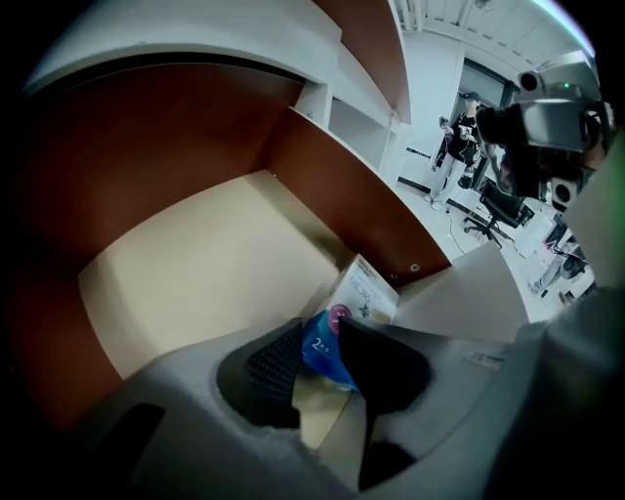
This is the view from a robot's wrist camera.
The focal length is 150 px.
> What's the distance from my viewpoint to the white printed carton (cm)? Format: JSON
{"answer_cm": 16.2}
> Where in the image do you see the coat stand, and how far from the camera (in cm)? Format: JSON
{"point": null, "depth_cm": null}
